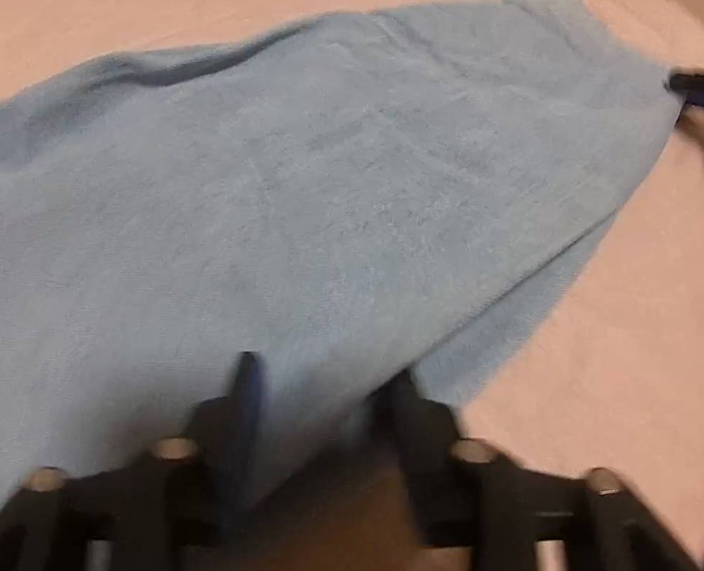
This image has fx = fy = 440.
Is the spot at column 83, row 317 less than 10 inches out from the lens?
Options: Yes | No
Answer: Yes
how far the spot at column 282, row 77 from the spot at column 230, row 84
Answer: 1.0 inches
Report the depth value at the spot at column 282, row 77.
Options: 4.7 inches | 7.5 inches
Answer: 7.5 inches
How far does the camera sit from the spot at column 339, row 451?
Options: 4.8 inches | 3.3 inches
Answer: 4.8 inches
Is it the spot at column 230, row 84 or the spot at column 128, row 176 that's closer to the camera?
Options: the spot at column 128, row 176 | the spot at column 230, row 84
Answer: the spot at column 128, row 176
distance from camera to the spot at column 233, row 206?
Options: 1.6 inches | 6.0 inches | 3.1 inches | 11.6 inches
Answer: 6.0 inches
